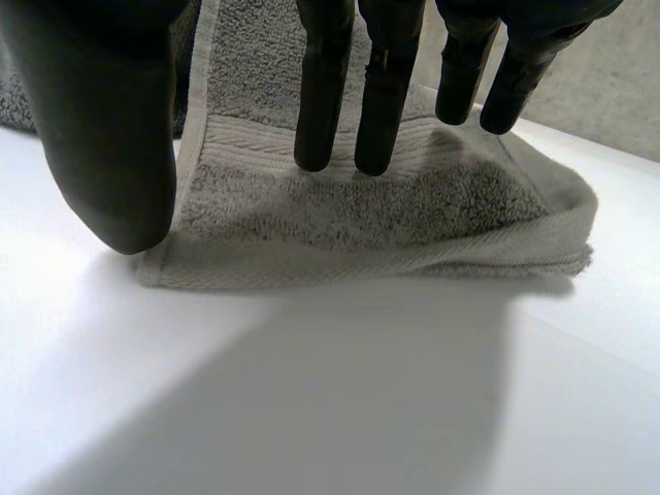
Prompt: What's the camera's distance to the spot at pixel <646, 168>?
Response: 487 millimeters

Prompt: I'd like the distance from the camera to the spot at pixel <569, 122>.
Response: 568 millimeters

Prompt: Need depth of the spot at pixel <607, 61> from the camera.
Response: 525 millimeters

Prompt: Check the photo: how much farther is the spot at pixel <583, 121> than the spot at pixel <91, 414>?
Response: 423 millimeters

